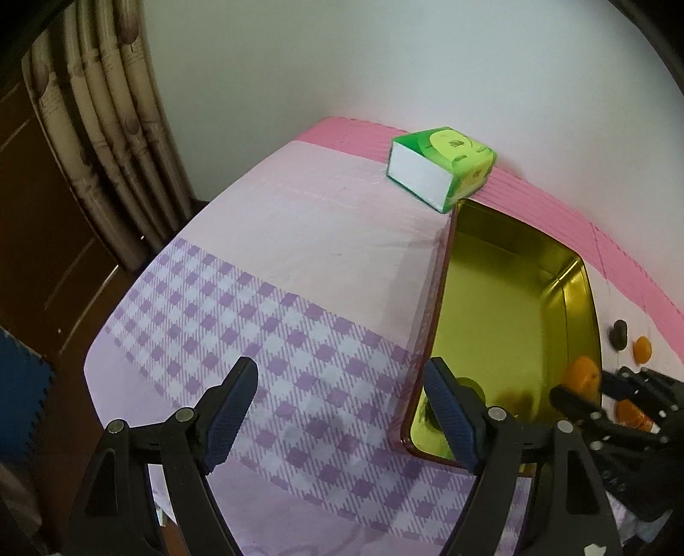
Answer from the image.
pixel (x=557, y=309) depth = 9 inches
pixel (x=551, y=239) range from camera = 9 inches
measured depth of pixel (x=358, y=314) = 8 inches
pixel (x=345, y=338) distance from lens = 8 inches
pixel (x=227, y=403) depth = 3 inches
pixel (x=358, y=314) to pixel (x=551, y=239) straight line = 9 inches
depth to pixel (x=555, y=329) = 8 inches
